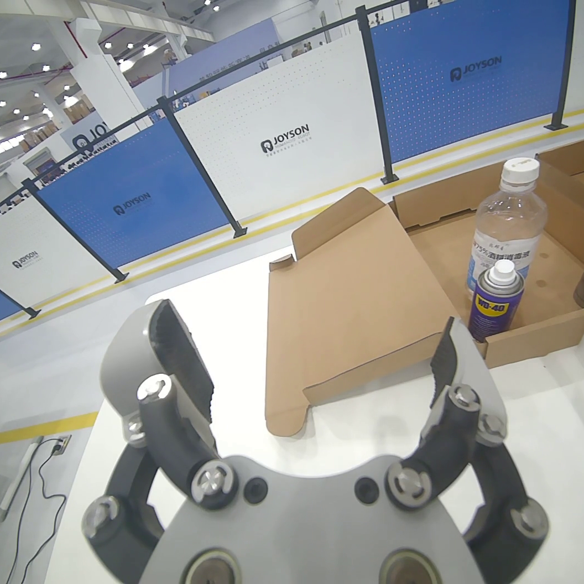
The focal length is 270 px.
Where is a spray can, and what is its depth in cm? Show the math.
Pixel: (499, 286)
Opposite edges: (474, 293), (516, 307)
Span in the image = √((516 - 474)² + (307 - 293)²) = 44 px
Actual span ≈ 4.2 cm
Distance from the camera = focal length · actual span / span in the image = 270 · 4.2 / 44 = 25.8 cm
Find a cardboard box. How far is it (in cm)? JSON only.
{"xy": [359, 309], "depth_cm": 37.3}
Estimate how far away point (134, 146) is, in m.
2.014
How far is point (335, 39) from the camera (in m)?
1.704
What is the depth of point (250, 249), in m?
2.265
